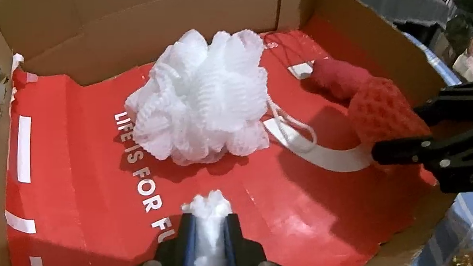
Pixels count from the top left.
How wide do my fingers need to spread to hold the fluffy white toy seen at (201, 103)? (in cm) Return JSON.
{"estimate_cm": 9.0}
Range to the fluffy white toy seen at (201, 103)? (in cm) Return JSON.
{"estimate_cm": 13.3}
